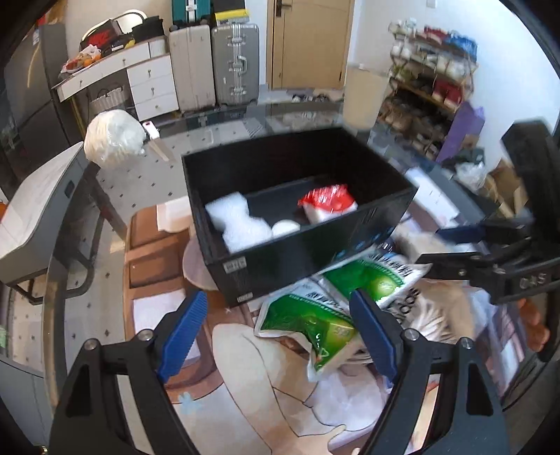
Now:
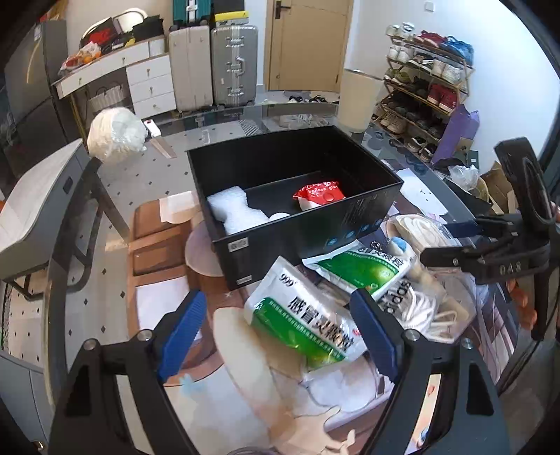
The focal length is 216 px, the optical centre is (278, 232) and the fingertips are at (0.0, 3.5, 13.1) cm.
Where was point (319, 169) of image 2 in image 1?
[326, 172]
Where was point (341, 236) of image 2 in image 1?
[350, 248]
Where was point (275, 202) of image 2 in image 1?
[279, 209]
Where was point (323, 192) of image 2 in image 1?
[331, 198]
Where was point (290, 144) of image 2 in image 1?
[294, 146]
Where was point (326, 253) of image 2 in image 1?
[333, 265]
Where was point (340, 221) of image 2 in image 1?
[350, 232]
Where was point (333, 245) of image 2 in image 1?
[341, 257]
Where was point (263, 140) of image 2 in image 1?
[264, 143]
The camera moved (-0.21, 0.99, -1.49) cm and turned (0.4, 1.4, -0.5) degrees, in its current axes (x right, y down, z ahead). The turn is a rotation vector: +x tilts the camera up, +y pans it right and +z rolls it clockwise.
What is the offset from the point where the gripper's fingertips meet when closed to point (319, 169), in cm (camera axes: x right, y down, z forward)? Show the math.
Same point in image 1: (326, 172)
Lens distortion: small
Corrected for the turn = (326, 172) rotated by (-0.4, -1.4, 0.5) degrees = (321, 174)
Disparity in y = 174 − 169 = 5 px, too small to triangulate
Depth ≈ 27.3 cm
Right of the camera ≈ 5.5 cm
Down from the camera ≈ -8.4 cm
Offset = (right, down, depth) − fingertips = (5.5, -8.4, 27.3) − (0.0, 3.5, 13.1) = (5.5, -11.9, 14.2) cm
Is that point where the fingertips would close? no
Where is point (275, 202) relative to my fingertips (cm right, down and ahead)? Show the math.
Same point in image 1: (279, 209)
Lens distortion: small
Corrected for the turn = (279, 209) rotated by (-0.4, -1.4, 0.5) degrees = (274, 211)
Disparity in y = 211 − 202 = 9 px, too small to triangulate
Depth ≈ 23.7 cm
Right of the camera = (x − centre x) × depth ÷ focal length = (275 − 278) × 23.7 ÷ 216 = -0.3 cm
Down from the camera = (y − centre y) × depth ÷ focal length = (202 − 232) × 23.7 ÷ 216 = -3.3 cm
Offset = (right, down, depth) − fingertips = (-0.3, -3.3, 23.7) − (0.0, 3.5, 13.1) = (-0.3, -6.8, 10.6) cm
Is that point where the fingertips would close? no
